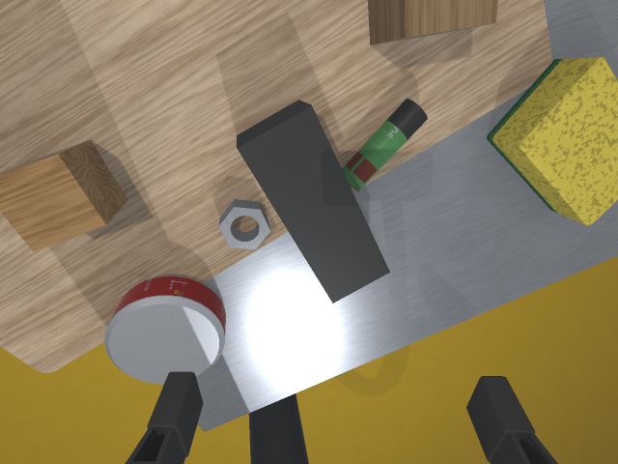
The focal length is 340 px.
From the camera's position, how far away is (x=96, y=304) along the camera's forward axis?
26.3cm

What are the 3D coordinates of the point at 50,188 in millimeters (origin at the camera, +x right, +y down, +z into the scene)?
(-140, -23, 182)

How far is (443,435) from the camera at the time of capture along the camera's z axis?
1522mm

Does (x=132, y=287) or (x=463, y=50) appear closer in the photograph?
(x=463, y=50)

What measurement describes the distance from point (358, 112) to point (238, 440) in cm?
138.2

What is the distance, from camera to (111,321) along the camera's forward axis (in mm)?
236

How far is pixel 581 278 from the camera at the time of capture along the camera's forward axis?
49.60 inches

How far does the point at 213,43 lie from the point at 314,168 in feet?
0.322

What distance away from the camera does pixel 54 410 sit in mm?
1045

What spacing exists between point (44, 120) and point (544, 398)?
2.023 metres

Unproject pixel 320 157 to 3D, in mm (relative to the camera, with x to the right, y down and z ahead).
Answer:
(7, -45, 203)

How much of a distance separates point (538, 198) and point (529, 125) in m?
0.096

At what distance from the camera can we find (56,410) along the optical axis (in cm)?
104.7

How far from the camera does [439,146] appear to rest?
0.264 meters

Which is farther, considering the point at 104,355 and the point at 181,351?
the point at 104,355

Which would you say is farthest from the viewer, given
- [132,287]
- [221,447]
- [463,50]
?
[221,447]

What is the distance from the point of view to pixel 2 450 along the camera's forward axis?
1.073 meters
